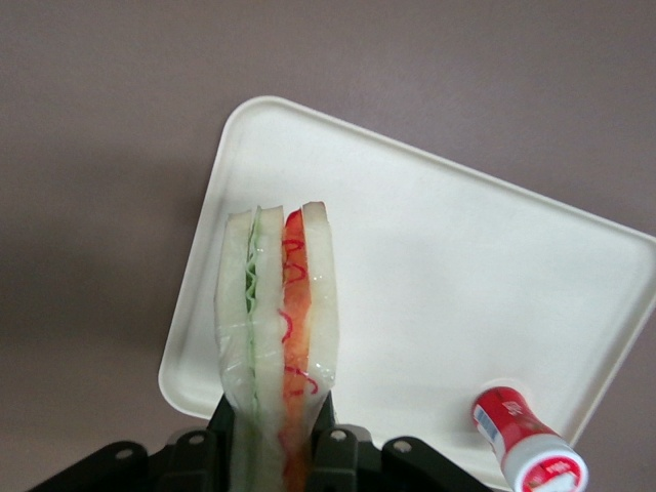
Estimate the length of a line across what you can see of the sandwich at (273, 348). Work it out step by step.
True size ≈ 4.3 cm
Endpoints: (219, 352), (338, 344)
Apparent size = √((338 − 219)² + (352 − 344)²) = 119 px
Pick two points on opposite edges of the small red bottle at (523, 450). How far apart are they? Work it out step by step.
True size ≈ 5.1 cm
Endpoints: (501, 472), (548, 427)
Apparent size = √((548 − 501)² + (472 − 427)²) = 65 px
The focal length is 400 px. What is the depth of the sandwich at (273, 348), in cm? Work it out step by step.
Distance from the camera = focal length × true size / apparent size = 400 × 4.3 / 119 = 14.5 cm
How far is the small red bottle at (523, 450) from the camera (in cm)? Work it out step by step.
Distance from the camera = focal length × true size / apparent size = 400 × 5.1 / 65 = 31.4 cm
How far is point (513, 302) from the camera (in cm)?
34.3
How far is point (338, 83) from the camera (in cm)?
28.9
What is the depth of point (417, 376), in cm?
35.5
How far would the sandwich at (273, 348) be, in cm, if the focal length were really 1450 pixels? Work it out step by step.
Distance from the camera = focal length × true size / apparent size = 1450 × 4.3 / 119 = 52.4 cm
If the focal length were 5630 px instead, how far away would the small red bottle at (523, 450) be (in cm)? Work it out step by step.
Distance from the camera = focal length × true size / apparent size = 5630 × 5.1 / 65 = 441.7 cm
